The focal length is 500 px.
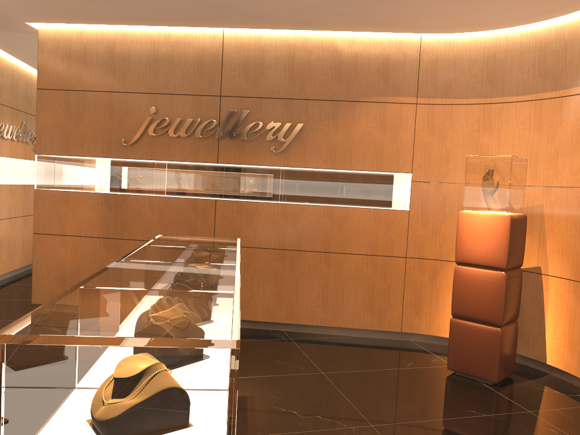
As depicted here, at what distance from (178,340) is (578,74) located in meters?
4.61

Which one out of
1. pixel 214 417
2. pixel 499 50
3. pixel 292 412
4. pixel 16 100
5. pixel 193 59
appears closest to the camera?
pixel 214 417

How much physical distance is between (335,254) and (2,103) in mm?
5355

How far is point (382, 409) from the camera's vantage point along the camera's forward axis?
148 inches

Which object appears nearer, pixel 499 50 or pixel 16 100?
pixel 499 50

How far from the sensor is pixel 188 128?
563 cm

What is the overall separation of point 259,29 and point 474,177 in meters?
2.80

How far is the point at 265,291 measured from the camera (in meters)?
5.65

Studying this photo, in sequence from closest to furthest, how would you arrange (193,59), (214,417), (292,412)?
(214,417) → (292,412) → (193,59)

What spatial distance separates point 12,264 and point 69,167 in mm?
3020

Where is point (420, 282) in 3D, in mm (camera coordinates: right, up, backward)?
(1425, -714, -5484)

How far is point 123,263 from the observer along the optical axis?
2345mm

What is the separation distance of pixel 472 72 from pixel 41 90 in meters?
4.78

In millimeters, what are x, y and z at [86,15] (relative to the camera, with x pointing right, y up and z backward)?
(-2137, 2119, -5271)

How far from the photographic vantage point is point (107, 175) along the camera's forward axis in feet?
18.8

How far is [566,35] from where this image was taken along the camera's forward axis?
4.62 m

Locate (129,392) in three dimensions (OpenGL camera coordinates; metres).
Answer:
(-0.40, -0.44, -1.26)

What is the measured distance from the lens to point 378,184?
5483mm

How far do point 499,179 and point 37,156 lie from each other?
16.3 ft

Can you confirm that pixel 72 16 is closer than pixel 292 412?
No

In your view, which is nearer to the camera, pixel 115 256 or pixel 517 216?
pixel 517 216

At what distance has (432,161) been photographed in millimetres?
5402

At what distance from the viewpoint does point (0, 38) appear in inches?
251
